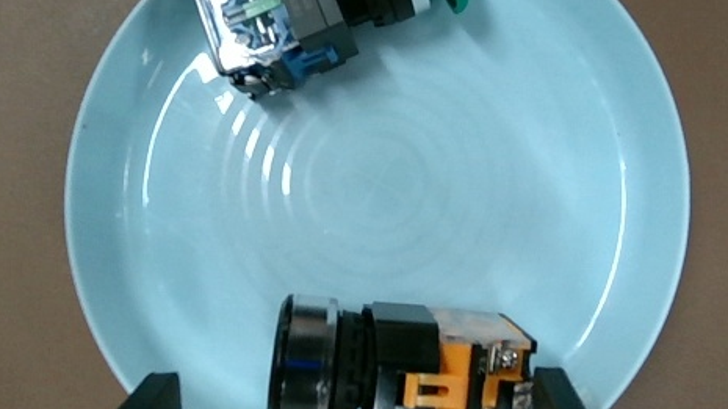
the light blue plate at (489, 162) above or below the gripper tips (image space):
above
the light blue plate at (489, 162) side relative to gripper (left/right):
right
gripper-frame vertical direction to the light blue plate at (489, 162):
up
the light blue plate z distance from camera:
19.5 centimetres
